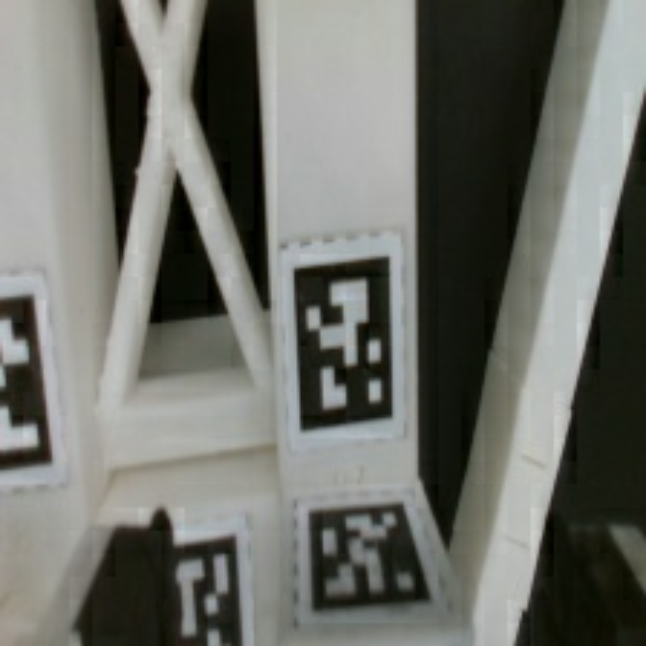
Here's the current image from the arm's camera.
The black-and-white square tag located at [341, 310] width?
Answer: roughly 2.4 cm
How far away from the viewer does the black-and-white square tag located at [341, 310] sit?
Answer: roughly 9.0 cm
